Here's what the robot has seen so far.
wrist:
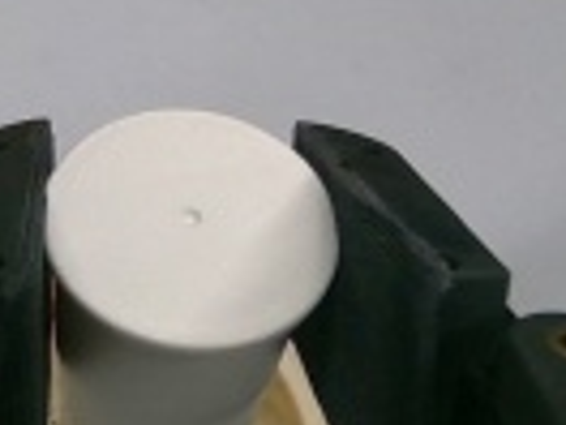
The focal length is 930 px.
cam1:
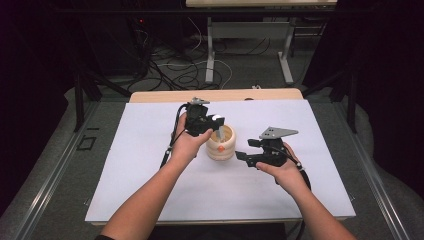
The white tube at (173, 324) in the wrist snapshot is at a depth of 3.5 inches.
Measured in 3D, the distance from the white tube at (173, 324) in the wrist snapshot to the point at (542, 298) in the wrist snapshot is 10.9 inches.
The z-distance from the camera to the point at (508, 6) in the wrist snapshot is 17.4 inches.
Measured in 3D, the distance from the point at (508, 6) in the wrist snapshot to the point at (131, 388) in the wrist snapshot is 15.1 inches.
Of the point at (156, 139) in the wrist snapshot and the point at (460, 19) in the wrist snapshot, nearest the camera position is the point at (156, 139) in the wrist snapshot.
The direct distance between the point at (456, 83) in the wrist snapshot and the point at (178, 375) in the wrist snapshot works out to 12.7 inches.
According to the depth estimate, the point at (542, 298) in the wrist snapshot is 13.7 inches from the camera.
